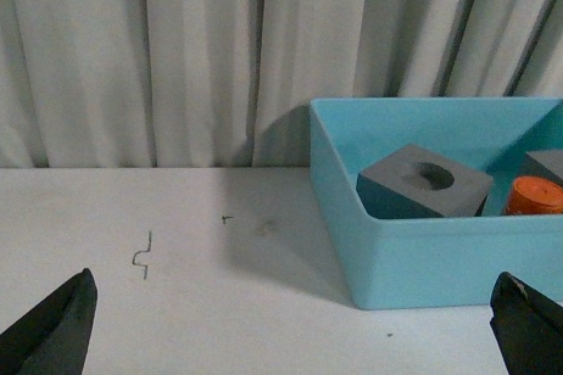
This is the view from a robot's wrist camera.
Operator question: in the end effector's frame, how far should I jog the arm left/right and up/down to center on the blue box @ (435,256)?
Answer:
right 14.6cm, down 17.7cm
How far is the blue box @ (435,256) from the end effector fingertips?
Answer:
~31.9cm
